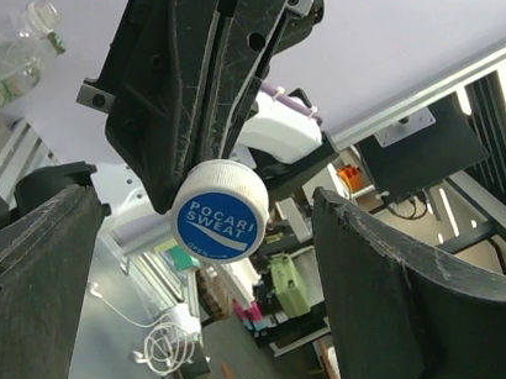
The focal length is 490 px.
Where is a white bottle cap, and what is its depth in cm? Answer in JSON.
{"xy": [221, 204], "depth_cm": 14.4}
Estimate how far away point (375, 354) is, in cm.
9.2
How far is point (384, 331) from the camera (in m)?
0.087
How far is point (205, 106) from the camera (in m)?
0.175
